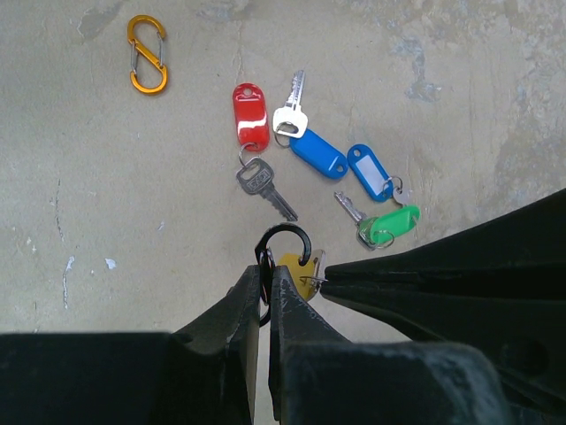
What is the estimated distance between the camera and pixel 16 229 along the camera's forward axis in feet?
0.639

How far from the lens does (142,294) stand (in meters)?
0.213

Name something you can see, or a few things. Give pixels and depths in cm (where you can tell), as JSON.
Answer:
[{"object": "green-tagged key", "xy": [393, 225], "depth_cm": 25.9}, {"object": "red-tagged key", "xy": [250, 115], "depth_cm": 23.7}, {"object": "yellow-tagged key", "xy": [296, 268]}, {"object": "black hook-shaped keyring", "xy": [287, 237]}, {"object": "white-headed key", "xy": [290, 115], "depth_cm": 24.7}, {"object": "orange S-clip", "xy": [148, 65], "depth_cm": 22.3}]

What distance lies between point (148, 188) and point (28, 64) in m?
0.099

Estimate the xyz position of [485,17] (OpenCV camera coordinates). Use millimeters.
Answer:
(183, -184, 315)

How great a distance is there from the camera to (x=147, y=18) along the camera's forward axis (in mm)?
220

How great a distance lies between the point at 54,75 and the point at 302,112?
0.159 m

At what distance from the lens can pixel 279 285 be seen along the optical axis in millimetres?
115

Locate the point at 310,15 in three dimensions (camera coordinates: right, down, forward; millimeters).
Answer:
(18, -153, 261)

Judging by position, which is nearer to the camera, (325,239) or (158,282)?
(158,282)

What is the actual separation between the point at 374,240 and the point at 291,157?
0.087 metres

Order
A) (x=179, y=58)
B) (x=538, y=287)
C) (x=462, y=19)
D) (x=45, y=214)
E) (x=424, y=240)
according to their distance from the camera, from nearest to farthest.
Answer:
(x=538, y=287) → (x=45, y=214) → (x=179, y=58) → (x=424, y=240) → (x=462, y=19)

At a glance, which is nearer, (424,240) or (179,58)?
(179,58)

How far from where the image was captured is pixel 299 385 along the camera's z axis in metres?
0.030

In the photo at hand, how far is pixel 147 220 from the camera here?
21.6 centimetres

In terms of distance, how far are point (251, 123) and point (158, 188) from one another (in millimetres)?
75

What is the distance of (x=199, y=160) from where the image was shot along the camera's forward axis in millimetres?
229

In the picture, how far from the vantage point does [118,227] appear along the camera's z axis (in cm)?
21.1
